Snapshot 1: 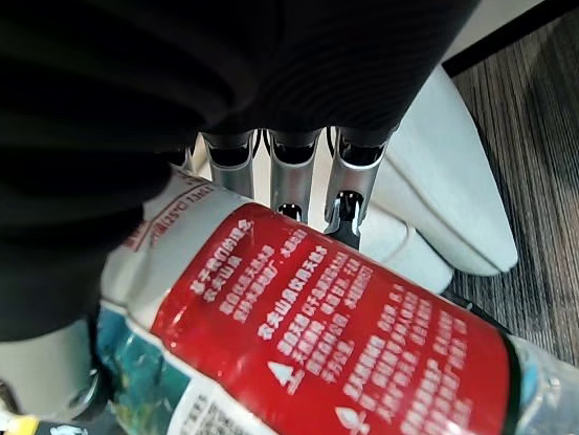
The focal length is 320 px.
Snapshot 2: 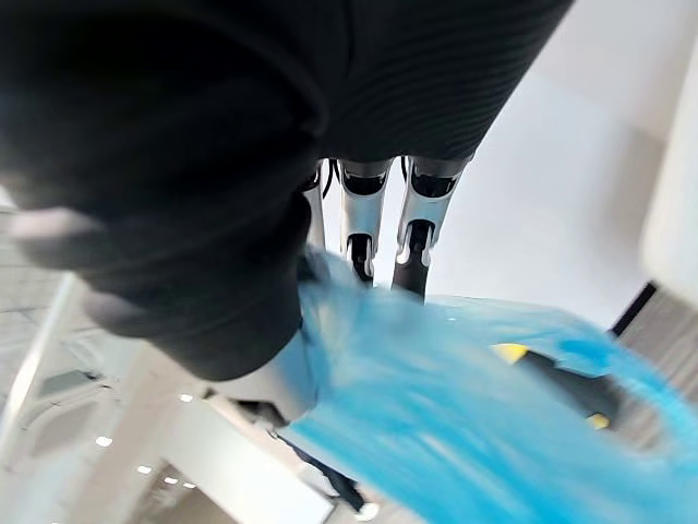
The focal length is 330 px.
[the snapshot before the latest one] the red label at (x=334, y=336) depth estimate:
70mm
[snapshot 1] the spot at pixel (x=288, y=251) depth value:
82mm
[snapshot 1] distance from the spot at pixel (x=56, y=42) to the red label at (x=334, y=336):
69mm
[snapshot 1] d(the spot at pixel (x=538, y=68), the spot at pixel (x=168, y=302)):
857mm
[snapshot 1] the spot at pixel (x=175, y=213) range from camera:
83mm
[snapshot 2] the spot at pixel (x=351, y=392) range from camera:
114mm
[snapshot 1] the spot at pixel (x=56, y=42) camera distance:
37mm
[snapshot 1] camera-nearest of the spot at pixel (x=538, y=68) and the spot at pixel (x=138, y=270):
The spot at pixel (x=138, y=270)
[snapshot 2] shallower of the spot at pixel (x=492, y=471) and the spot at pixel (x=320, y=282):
The spot at pixel (x=492, y=471)
